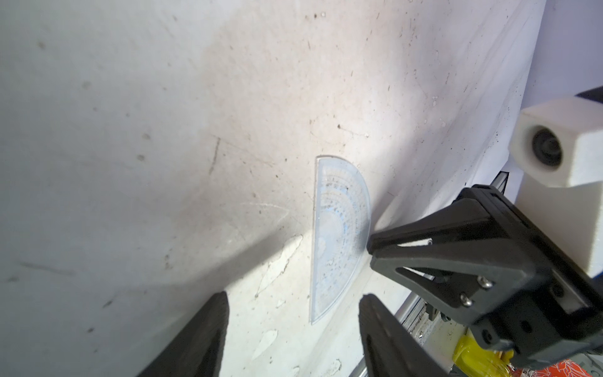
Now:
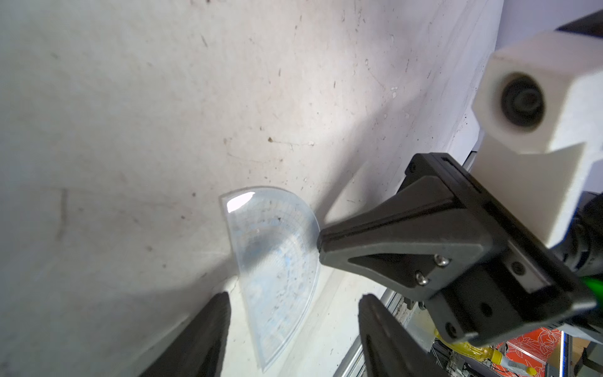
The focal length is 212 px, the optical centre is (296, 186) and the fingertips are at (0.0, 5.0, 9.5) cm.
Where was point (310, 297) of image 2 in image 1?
[352, 273]
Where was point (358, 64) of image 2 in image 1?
[408, 73]
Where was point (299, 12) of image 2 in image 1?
[370, 27]
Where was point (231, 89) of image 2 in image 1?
[319, 82]
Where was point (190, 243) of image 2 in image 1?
[277, 199]
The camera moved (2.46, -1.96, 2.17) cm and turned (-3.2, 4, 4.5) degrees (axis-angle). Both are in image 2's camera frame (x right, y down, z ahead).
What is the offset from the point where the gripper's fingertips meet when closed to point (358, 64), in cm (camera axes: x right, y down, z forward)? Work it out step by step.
Match in image 1: (408, 73)
Lens distortion: small
Corrected for the turn = (408, 73) rotated by (3.2, -4, -4.5) degrees = (383, 53)
Parallax in x = 383 − 358 = 25 px
Pixels from centre = 383 − 296 = 87 px
Depth = (focal length × move right − pixels from centre × move ahead) / parallax = (212 × 2.46 − 87 × 2.17) / 25 = (521.52 − 188.79) / 25 = 332.73 / 25 = 13.3 cm
Right of the camera ≈ 3.9 cm
Down from the camera ≈ -7.1 cm
Offset = (right, down, depth) − fingertips = (3.9, -7.1, 13.3) − (0.0, 5.0, 9.5) = (3.9, -12.1, 3.8) cm
Between the fingers? no
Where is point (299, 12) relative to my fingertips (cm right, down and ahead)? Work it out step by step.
Match in image 1: (370, 27)
Lens distortion: small
Corrected for the turn = (370, 27) rotated by (3.2, -4, -4.5) degrees = (343, 6)
Parallax in x = 343 − 299 = 44 px
Pixels from centre = 343 − 296 = 47 px
Depth = (focal length × move right − pixels from centre × move ahead) / parallax = (212 × 2.46 − 47 × 2.17) / 44 = (521.52 − 101.99) / 44 = 419.53 / 44 = 9.5 cm
Right of the camera ≈ 0.1 cm
Down from the camera ≈ -7.4 cm
Offset = (right, down, depth) − fingertips = (0.1, -7.4, 9.5) − (0.0, 5.0, 9.5) = (0.1, -12.4, 0.0) cm
Between the fingers? no
